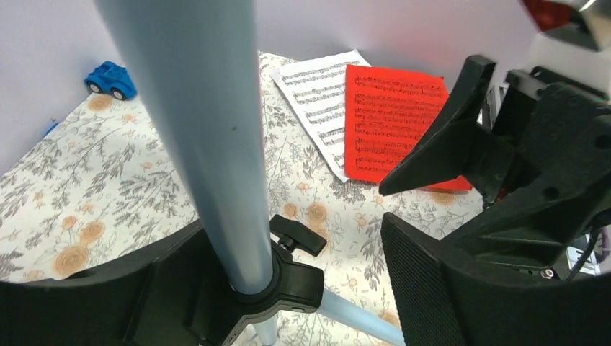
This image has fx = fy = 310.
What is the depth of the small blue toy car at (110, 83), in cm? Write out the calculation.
Real size ≈ 5.2 cm
Edges: (108, 93), (116, 65)
Apparent size = √((116 − 108)² + (93 − 65)²) = 29 px
Distance from the camera = focal length × real size / apparent size = 310 × 5.2 / 29 = 55.6 cm
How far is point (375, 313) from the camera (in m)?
0.384
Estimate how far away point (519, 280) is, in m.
0.064
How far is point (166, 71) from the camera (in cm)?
4.6
